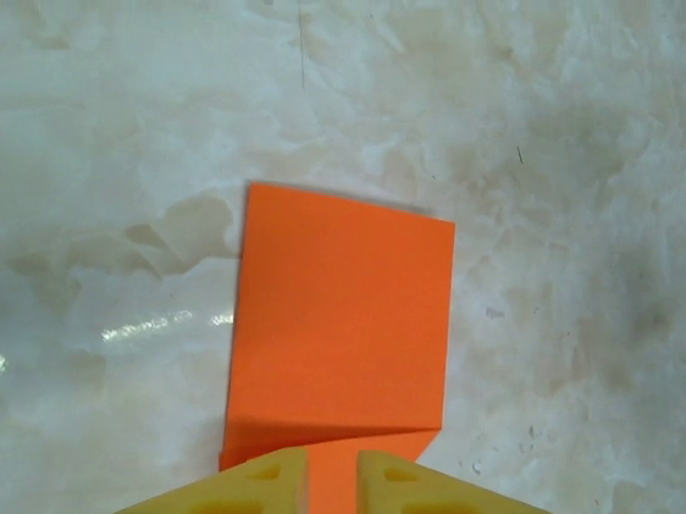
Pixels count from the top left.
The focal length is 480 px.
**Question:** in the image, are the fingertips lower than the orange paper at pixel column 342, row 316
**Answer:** Yes.

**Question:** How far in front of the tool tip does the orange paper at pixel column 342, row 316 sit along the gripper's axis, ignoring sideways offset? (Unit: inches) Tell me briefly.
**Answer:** 4.5 inches more.

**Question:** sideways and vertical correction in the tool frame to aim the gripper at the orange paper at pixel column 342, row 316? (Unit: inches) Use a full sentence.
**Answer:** It's 0.1 inches right and 1.1 inches down in the gripper's frame.

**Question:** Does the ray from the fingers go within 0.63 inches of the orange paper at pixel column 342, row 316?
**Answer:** No.

